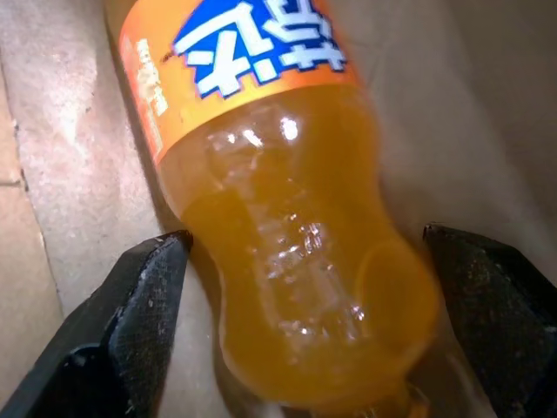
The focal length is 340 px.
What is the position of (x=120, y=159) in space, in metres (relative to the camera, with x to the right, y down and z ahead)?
(-0.049, -0.015, 0.108)

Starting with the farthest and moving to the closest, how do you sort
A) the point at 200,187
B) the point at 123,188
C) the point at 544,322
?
the point at 123,188, the point at 200,187, the point at 544,322

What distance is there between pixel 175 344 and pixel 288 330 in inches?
1.49

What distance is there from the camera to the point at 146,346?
72mm

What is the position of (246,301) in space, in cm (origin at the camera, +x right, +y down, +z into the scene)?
(-0.6, 2.1, 7.8)

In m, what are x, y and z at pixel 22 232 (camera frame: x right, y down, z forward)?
(-0.069, 0.007, 0.092)

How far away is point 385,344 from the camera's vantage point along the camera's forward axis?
7.2 centimetres

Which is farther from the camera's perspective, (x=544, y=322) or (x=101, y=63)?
(x=101, y=63)

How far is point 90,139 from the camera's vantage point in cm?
10.6

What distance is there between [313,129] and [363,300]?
0.129ft

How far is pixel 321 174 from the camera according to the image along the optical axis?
78 millimetres

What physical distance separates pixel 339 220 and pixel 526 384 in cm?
4.7

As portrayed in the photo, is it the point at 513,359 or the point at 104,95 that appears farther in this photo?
the point at 104,95

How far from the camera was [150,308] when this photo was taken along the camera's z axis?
7.4 centimetres

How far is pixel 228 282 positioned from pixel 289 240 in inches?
0.74

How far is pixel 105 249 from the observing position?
0.321ft

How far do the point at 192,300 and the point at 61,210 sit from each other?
4.6 cm

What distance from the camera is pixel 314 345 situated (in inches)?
2.84

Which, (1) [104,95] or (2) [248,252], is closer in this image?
(2) [248,252]

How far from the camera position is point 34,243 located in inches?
3.65

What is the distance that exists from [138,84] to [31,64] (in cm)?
4.5

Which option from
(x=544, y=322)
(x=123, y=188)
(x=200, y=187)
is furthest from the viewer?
(x=123, y=188)

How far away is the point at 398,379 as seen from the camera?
7.4 cm
